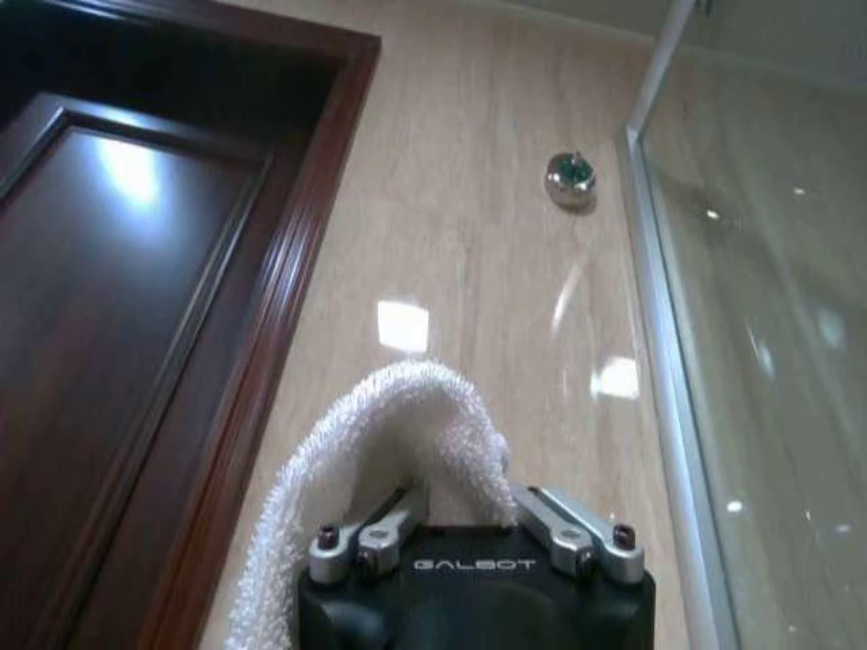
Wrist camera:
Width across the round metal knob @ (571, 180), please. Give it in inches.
3.7
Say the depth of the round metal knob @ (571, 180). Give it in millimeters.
823
